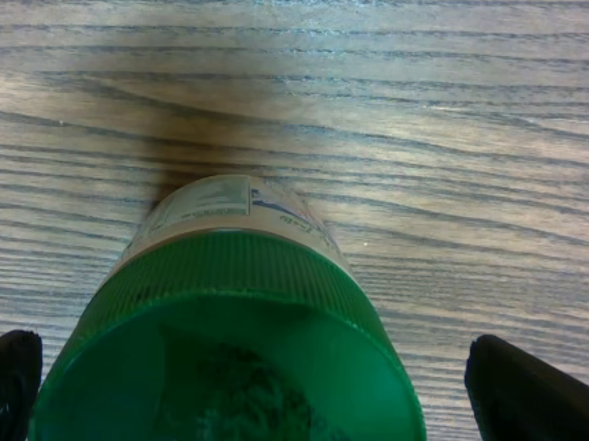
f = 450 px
* **the pale printed label offset from gripper (L/R):** left: 8 millimetres
* **sensor-to-green ribbed lid distance:** 69 millimetres
* **pre-approach gripper alignment for the green ribbed lid:** left: 4 millimetres, up: 20 millimetres
